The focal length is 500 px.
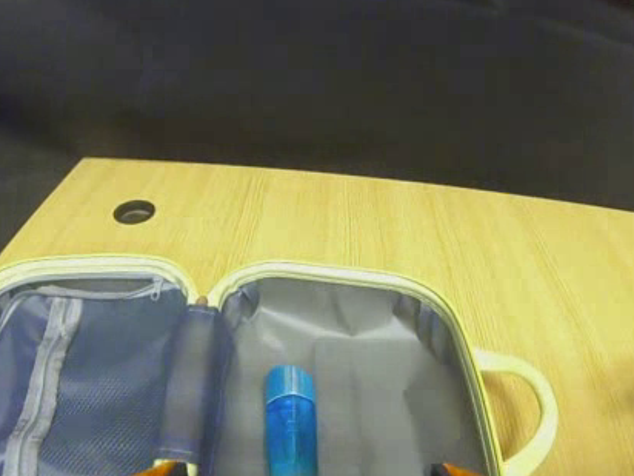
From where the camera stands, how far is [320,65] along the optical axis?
0.578 m

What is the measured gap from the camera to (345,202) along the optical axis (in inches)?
27.08

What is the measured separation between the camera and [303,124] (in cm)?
64.9

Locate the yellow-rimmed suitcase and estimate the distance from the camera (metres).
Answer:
[213,401], 0.348 metres

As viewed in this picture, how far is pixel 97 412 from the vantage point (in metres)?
0.344

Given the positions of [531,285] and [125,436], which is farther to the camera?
[531,285]

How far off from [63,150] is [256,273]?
17.87 inches

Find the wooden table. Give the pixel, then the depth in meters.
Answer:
(497, 270), 0.589 meters

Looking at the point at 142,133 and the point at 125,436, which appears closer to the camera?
the point at 125,436

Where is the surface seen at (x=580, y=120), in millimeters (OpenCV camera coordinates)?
(359, -185, 588)

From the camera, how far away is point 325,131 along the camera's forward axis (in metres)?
0.659

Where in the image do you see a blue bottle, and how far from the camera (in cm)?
(290, 442), 35.2 cm

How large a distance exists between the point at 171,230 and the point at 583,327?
0.526 m

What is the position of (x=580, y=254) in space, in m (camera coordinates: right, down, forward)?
(0.375, 0.023, 0.629)

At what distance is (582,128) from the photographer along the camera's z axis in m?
0.596

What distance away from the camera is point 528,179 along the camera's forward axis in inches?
26.90

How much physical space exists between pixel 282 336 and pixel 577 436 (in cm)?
31.1

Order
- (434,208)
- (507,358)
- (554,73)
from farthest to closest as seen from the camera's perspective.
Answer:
(434,208)
(554,73)
(507,358)

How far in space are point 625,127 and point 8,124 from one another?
0.914 metres

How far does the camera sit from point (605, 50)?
1.630 ft
